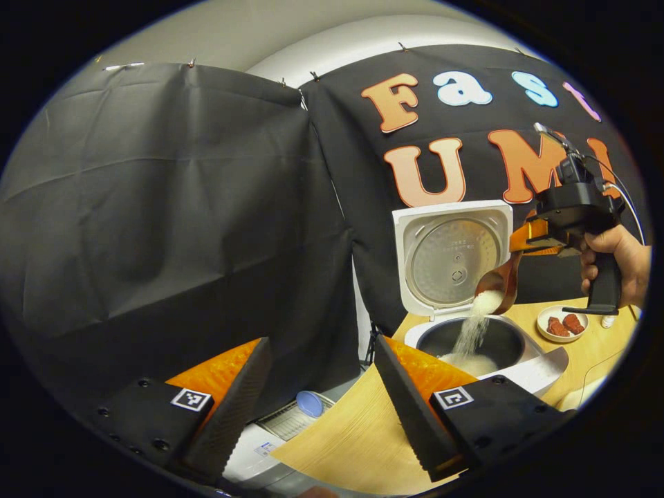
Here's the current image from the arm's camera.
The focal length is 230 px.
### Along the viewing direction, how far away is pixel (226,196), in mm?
Depth: 576 millimetres.

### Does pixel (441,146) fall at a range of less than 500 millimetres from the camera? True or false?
False.

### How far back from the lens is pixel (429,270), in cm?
The depth is 40.0 centimetres.

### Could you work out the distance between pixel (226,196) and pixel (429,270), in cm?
About 57.1 centimetres apart.

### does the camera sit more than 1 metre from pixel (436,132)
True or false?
False.

